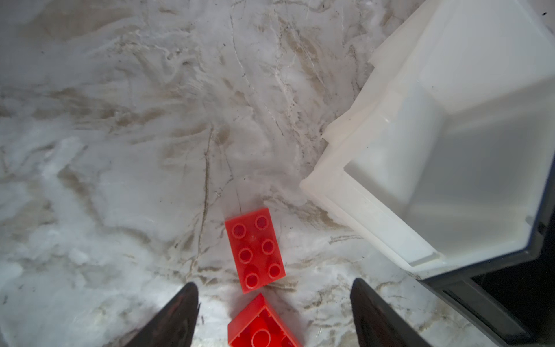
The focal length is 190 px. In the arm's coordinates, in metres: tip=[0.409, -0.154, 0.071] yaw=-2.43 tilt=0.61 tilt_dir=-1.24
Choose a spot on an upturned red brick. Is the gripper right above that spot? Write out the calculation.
Upturned red brick: pixel (261, 324)
Spot straight below the gripper: (256, 269)
Offset right in the picture ≈ 0.003 m
Offset up in the picture ≈ -0.033 m
Picture right, in the arm's axes = (cos(yaw), sin(yaw)) = (cos(-2.43), sin(-2.43)) = (-0.757, -0.653)
Picture up, in the arm's axes = (-sin(yaw), cos(yaw)) = (0.653, -0.757)
Move = offset right × picture right + offset up × picture up = 0.003 × (-0.757, -0.653) + (-0.033) × (0.653, -0.757) = (-0.024, 0.023) m
Target = tip + move = (0.409, -0.154) + (-0.024, 0.023) = (0.385, -0.131) m
Distance to move = √((-0.024)² + 0.023²) = 0.033 m
Lined up (within 0.02 m)? 0.033 ≥ 0.02, so no
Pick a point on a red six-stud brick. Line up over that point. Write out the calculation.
Red six-stud brick: pixel (254, 249)
Spot straight below the gripper: (256, 269)
Offset right in the picture ≈ -0.001 m
Offset up in the picture ≈ 0.013 m
Picture right, in the arm's axes = (cos(yaw), sin(yaw)) = (cos(-2.43), sin(-2.43)) = (-0.757, -0.653)
Picture up, in the arm's axes = (-sin(yaw), cos(yaw)) = (0.653, -0.757)
Move = offset right × picture right + offset up × picture up = -0.001 × (-0.757, -0.653) + 0.013 × (0.653, -0.757) = (0.009, -0.009) m
Target = tip + move = (0.409, -0.154) + (0.009, -0.009) = (0.418, -0.163) m
Distance to move = √(0.009² + (-0.009)²) = 0.013 m
Already lined up (within 0.02 m)? 0.013 < 0.02, so yes
